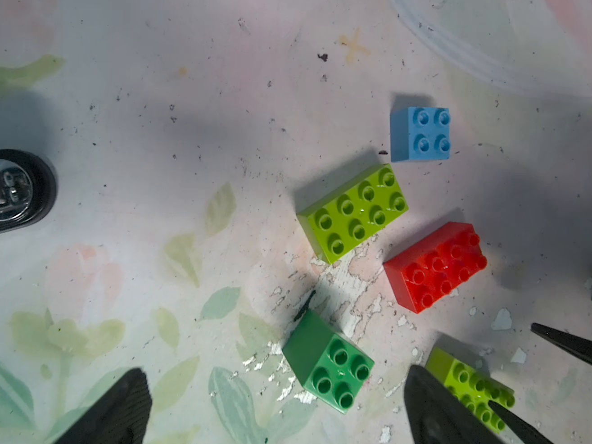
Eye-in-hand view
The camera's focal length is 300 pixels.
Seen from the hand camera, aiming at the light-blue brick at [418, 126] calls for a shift up.
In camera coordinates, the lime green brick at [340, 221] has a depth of 18.4 centimetres.
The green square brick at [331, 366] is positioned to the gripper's right.
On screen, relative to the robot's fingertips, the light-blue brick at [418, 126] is higher.
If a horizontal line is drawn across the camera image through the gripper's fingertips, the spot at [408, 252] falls above it.
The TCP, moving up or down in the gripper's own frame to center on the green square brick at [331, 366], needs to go 6.2 centimetres down.
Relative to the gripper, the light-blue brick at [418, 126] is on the right.
